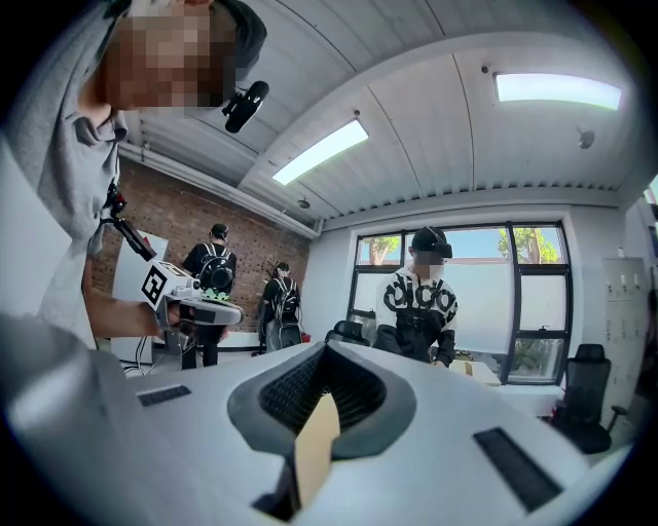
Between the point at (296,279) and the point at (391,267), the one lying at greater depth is the point at (296,279).
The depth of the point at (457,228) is 202cm.
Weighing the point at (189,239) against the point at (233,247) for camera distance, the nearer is the point at (189,239).
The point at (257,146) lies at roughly 157cm from the camera.
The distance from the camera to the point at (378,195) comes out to 231cm.
